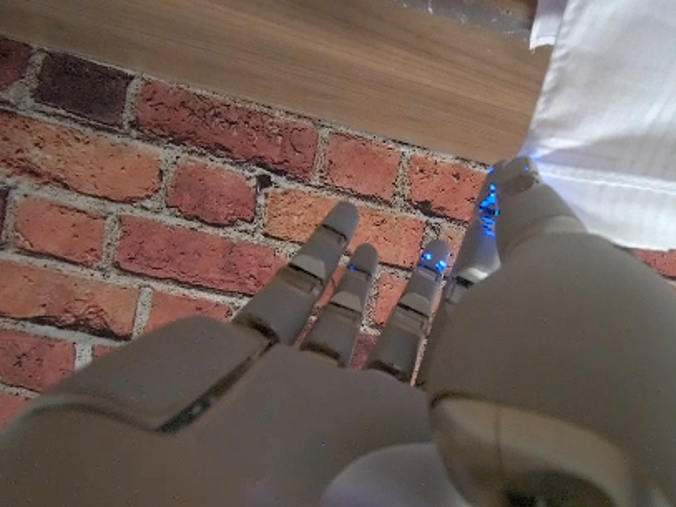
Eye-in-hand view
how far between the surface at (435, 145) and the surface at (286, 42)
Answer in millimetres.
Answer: 200 mm.
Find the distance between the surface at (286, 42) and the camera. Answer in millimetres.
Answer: 271 mm.
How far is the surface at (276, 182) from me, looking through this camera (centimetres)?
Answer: 45.3 cm.
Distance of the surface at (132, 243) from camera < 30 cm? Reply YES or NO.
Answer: NO.
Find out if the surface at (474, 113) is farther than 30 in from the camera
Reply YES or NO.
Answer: NO.
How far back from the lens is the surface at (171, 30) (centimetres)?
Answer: 31.2 cm.
